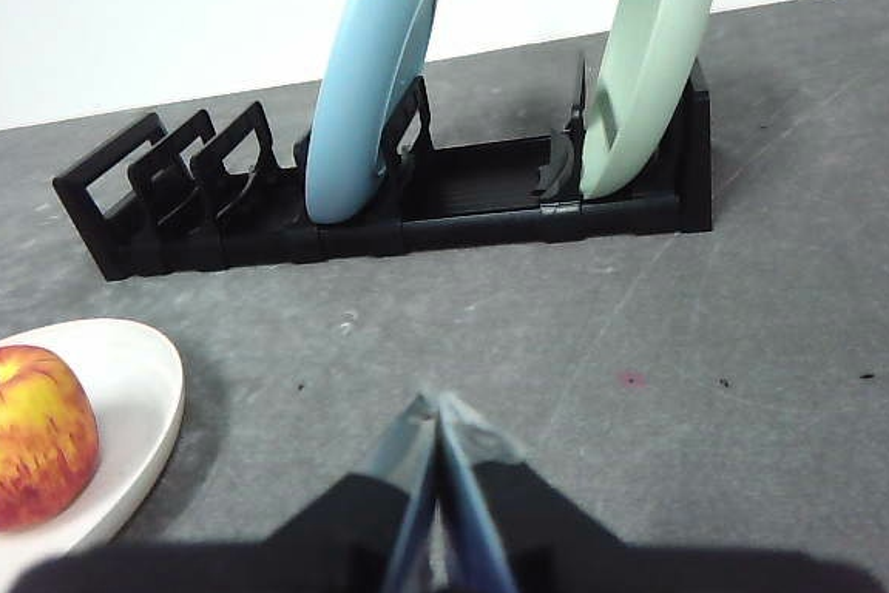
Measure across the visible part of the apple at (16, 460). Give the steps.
Actual span ≈ 7.6 cm
Edges: (16, 346), (16, 528)
Span in the image = 528 - 346 = 182 px
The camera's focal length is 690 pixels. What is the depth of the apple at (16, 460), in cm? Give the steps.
Depth = focal length × actual span / span in the image = 690 × 7.6 / 182 = 28.8 cm
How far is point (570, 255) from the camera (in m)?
0.391
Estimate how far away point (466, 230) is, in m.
0.419
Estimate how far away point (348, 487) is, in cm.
9.2
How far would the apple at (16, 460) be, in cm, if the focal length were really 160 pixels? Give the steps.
Depth = focal length × actual span / span in the image = 160 × 7.6 / 182 = 6.7 cm
